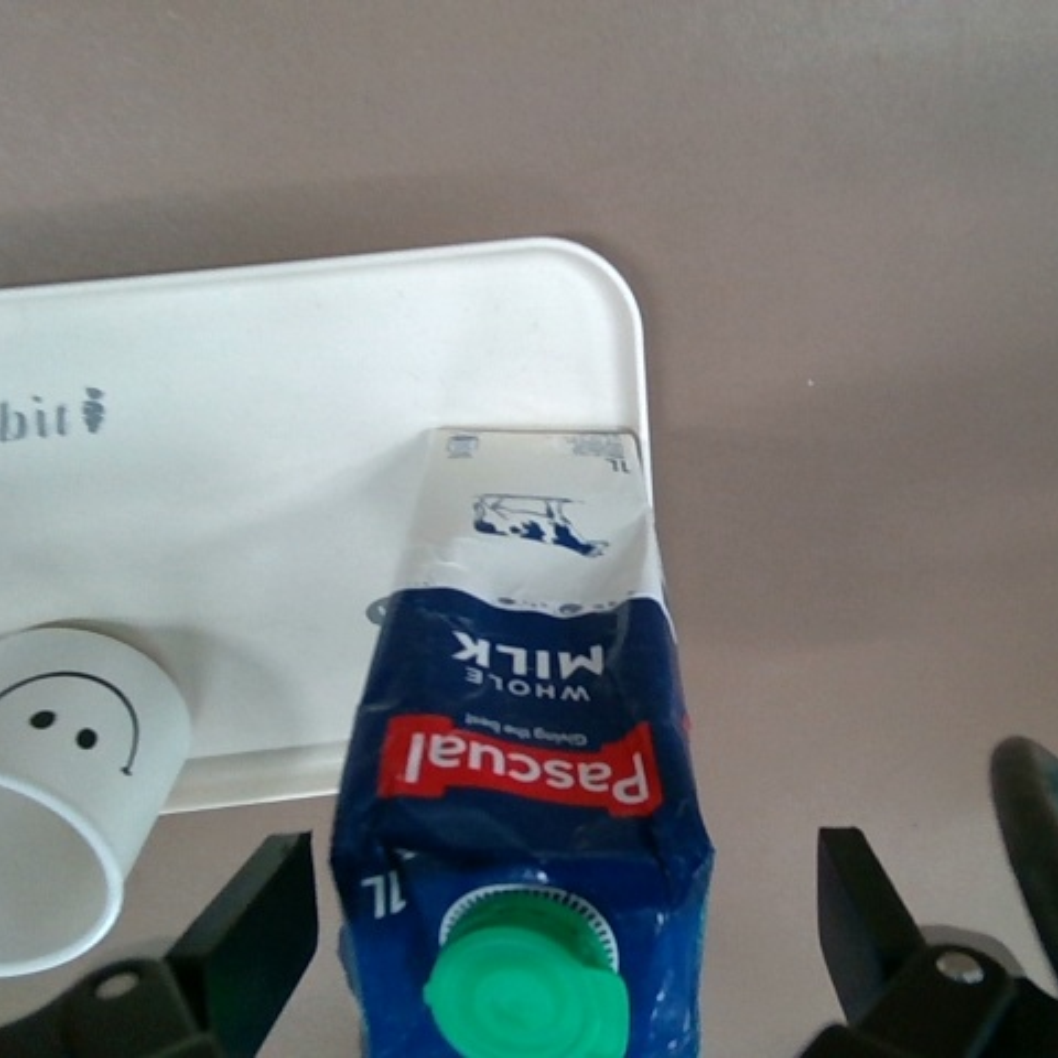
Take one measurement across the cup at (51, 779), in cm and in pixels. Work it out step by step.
True size ≈ 12.1 cm
Opposite edges: (51, 627), (51, 968)
Size in pixels = 968 − 627 = 341 px
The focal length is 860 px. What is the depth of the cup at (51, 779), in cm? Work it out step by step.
Distance = focal length × true size / size in pixels = 860 × 12.1 / 341 = 30.5 cm
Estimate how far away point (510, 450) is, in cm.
29.8
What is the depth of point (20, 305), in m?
0.280
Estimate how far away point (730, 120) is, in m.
0.281
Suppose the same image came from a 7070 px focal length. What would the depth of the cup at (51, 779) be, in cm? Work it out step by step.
Distance = focal length × true size / size in pixels = 7070 × 12.1 / 341 = 250.9 cm
